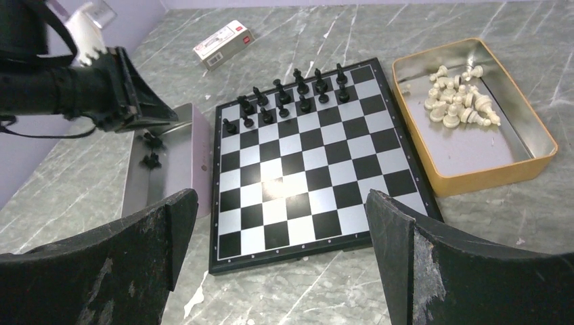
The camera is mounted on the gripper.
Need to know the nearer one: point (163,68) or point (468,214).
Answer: Point (468,214).
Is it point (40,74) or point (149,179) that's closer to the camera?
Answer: Point (40,74).
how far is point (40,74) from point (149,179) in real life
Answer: 228 millimetres.
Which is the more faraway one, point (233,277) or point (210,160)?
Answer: Point (210,160).
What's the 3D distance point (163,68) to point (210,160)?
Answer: 331 millimetres.
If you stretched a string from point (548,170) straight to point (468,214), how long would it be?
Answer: 101 millimetres.
